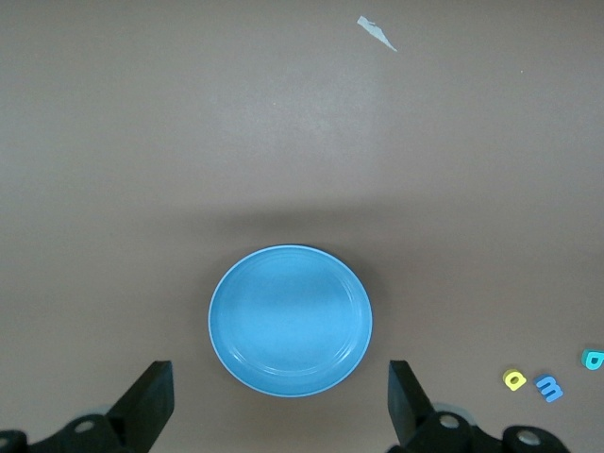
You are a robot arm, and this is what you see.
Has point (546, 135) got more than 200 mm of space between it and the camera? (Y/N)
Y

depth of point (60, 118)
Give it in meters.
Roughly 0.417 m.

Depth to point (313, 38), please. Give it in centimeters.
40.1 cm.

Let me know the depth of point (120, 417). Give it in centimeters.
11.3 cm.

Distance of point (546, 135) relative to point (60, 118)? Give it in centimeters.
Close to 56.3 cm.

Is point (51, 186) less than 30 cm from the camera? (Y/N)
N

